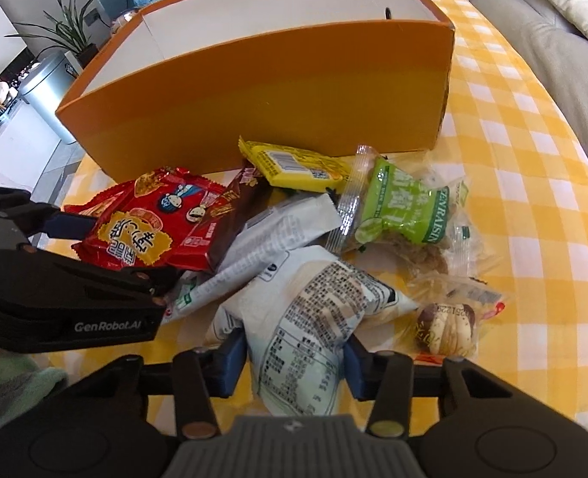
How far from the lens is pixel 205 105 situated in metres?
0.202

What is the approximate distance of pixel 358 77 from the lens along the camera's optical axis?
18.2cm

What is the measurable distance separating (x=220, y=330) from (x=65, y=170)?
1.328 meters

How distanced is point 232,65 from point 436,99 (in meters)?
0.137

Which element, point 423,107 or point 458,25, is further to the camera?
point 458,25

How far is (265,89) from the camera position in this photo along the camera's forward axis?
0.630ft

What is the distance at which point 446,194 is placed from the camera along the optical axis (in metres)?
0.160

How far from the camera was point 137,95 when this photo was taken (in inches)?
7.35

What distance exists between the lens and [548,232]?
18.4 centimetres

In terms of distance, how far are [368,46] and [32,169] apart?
153.4 cm

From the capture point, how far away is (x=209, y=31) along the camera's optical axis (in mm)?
326

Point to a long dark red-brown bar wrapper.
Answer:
[235, 212]

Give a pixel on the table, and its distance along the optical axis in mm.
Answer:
(533, 230), 188 mm

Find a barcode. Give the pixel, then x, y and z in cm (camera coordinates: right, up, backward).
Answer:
[294, 166], at (0.0, 4.5, -19.4)

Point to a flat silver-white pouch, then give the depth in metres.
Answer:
(273, 234), 0.169 metres

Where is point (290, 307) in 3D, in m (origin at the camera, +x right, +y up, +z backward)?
(-0.001, -0.025, -0.115)

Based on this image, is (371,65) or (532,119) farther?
(532,119)

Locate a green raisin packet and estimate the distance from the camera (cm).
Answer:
[406, 209], 16.2 cm

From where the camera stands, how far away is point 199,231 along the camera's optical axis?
7.41 inches

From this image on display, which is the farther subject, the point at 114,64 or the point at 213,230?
the point at 114,64

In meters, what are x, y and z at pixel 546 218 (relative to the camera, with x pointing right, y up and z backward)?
(0.193, 0.020, -0.190)

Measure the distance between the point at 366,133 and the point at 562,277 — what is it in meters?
0.181
